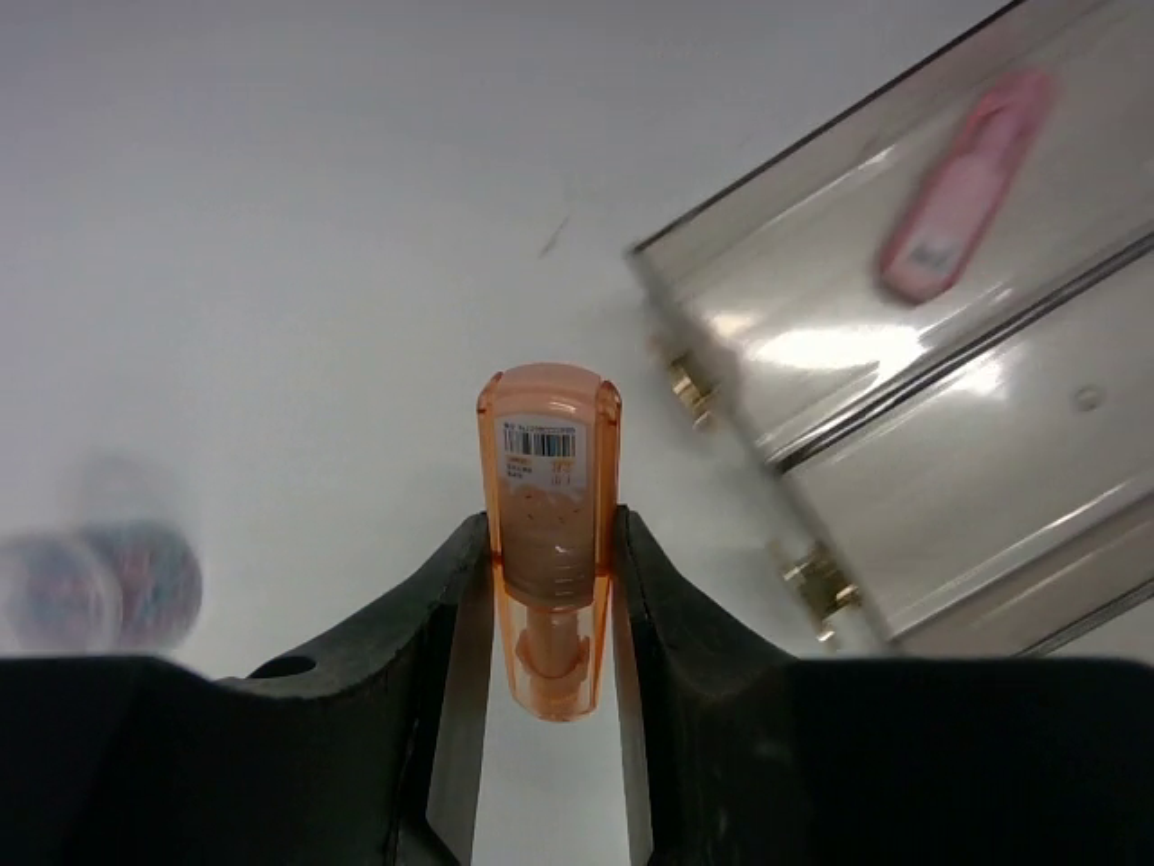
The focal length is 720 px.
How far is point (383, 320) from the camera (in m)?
0.295
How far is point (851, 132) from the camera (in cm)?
26.6
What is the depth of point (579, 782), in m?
0.274
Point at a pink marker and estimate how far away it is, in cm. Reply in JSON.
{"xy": [927, 253], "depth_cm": 25.1}
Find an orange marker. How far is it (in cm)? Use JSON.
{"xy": [547, 415], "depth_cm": 12.7}
